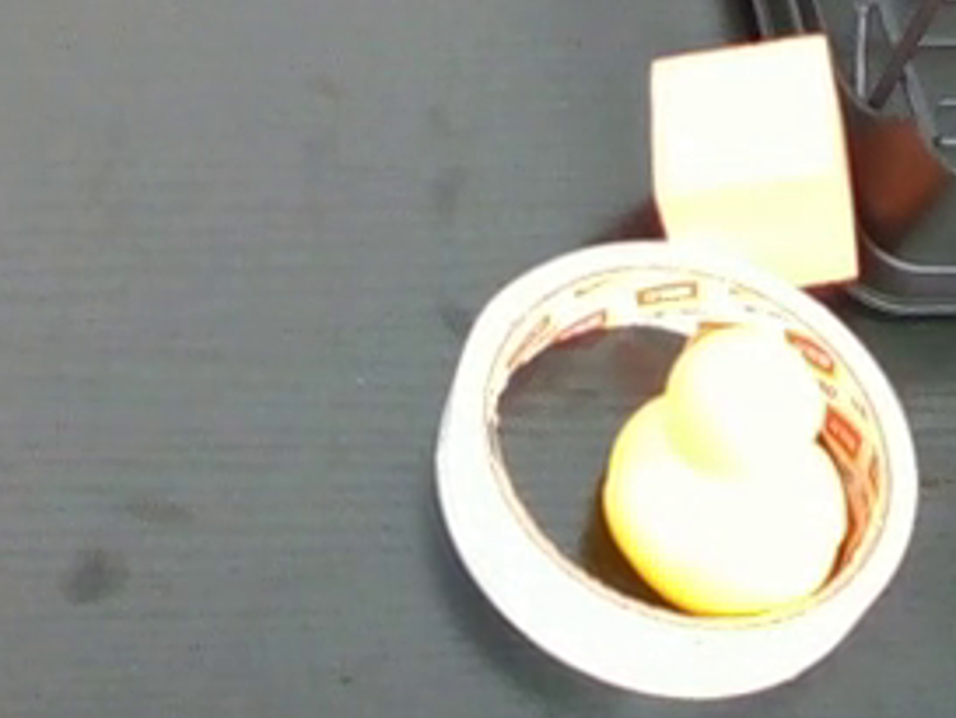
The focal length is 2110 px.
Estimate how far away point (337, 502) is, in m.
0.41
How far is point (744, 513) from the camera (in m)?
0.41
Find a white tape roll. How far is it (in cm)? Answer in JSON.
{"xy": [681, 288], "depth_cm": 44.3}
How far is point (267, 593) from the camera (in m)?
0.39
